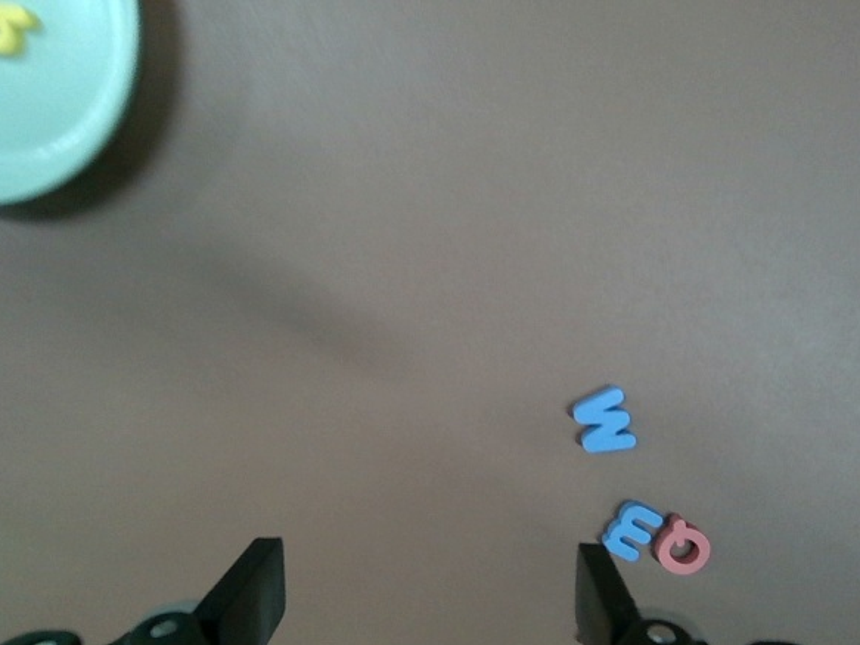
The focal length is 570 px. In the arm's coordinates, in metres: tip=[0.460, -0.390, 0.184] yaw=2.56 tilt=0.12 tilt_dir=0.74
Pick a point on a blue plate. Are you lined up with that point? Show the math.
Blue plate: at (59, 92)
Where the gripper would land: (458, 400)
Error right in the picture ≈ -0.214 m
Error up in the picture ≈ 0.179 m
Picture right, in the arm's axes = (cos(yaw), sin(yaw)) = (cos(2.56), sin(2.56)) = (-0.836, 0.549)
Picture up, in the arm's axes = (-sin(yaw), cos(yaw)) = (-0.549, -0.836)
Move = error right × picture right + error up × picture up = -0.214 × (-0.836, 0.549) + 0.179 × (-0.549, -0.836) = (0.081, -0.267) m
Goal = tip + move = (0.460, -0.390) + (0.081, -0.267) = (0.541, -0.657) m
Length of the move = √(0.081² + (-0.267)²) = 0.279 m
Lined up (within 0.02 m)? 0.279 ≥ 0.02, so no
